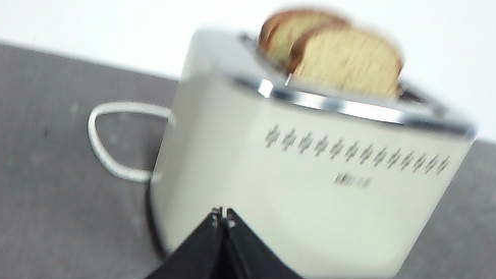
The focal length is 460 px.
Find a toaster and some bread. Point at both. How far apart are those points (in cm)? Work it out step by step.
Toaster: at (335, 175), depth ≈ 35.5 cm
Bread: at (347, 58), depth ≈ 37.2 cm
Gap across the image ≈ 9.4 cm
Depth gap = 37.2 - 35.5 = 1.7 cm
Straight-line distance = √(gap across the image² + depth gap²) = √(9.4² + 1.7²) = 9.6 cm
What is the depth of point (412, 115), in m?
0.357
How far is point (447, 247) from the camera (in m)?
0.584
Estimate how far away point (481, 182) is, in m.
0.845
